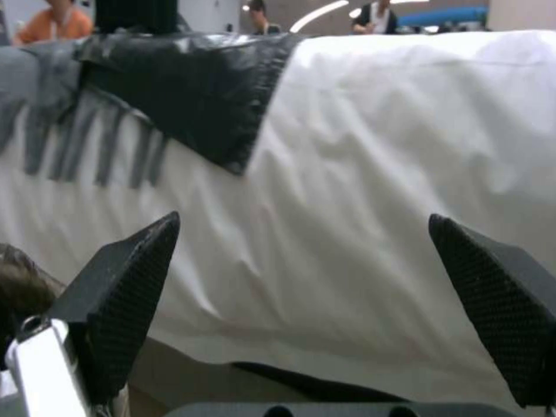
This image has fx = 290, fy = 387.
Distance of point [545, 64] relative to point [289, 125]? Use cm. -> 25.7 cm
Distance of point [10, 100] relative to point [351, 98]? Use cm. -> 52.0 cm
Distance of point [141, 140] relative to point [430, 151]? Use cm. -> 35.8 cm
